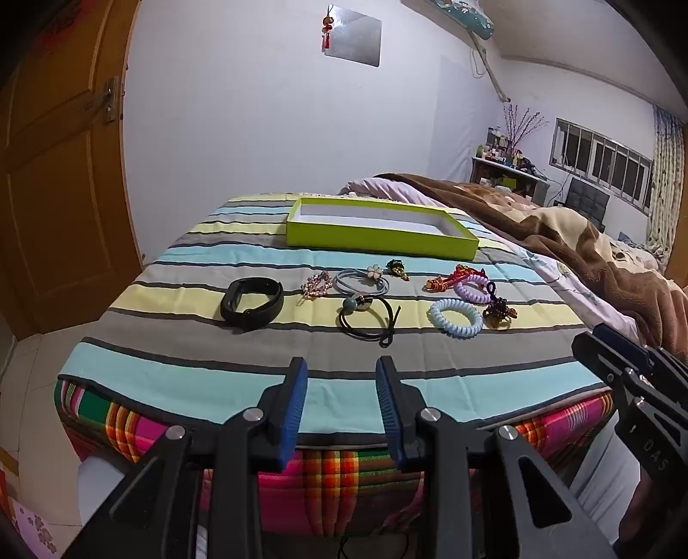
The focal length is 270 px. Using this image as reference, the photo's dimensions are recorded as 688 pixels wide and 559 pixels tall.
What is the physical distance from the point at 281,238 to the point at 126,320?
238mm

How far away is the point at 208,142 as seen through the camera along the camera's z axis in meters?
1.026

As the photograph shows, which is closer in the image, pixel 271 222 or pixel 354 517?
pixel 354 517

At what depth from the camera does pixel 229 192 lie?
1224mm

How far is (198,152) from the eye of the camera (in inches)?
40.30

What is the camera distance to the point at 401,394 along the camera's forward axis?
0.291 feet

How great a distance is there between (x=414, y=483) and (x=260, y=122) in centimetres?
146.9

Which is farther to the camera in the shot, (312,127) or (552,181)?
(552,181)

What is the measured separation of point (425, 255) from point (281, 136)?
4.057ft

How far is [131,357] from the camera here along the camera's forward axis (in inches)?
6.30

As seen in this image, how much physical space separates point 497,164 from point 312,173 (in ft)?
5.920

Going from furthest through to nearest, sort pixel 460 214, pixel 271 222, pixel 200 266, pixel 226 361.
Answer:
pixel 460 214, pixel 271 222, pixel 200 266, pixel 226 361

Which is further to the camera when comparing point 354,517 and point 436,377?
point 436,377

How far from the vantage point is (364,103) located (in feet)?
4.307

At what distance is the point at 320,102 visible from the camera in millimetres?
1190

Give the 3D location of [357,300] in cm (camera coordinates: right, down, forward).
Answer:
(1.7, 0.5, 24.6)

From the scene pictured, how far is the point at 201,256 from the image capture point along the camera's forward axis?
0.308m

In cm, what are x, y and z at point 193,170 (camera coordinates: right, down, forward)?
(-72.6, -62.0, 105.6)

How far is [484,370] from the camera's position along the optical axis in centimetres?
18.5

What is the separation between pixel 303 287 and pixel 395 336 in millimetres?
104

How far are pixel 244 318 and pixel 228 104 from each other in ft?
4.293

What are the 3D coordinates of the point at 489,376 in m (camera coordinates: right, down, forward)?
(0.119, 0.064, 0.179)

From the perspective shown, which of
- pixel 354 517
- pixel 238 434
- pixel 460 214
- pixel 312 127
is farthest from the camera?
pixel 312 127
